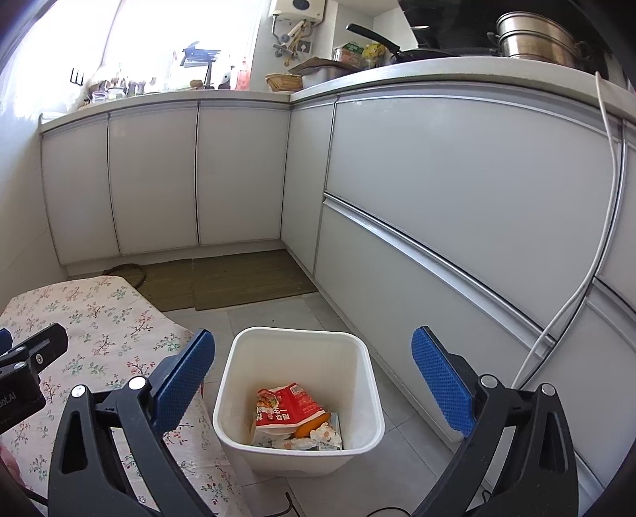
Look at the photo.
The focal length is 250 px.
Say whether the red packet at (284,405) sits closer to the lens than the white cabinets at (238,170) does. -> Yes.
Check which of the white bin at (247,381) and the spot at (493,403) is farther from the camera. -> It would be the white bin at (247,381).
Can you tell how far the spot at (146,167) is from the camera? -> I'd say 76.1 cm.
